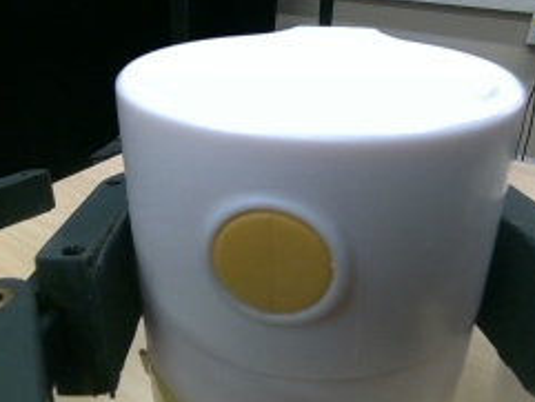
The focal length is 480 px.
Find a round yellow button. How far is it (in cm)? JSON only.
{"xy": [271, 260], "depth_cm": 4.8}
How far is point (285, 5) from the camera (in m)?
1.709
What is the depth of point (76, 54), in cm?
134.4
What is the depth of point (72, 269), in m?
0.064
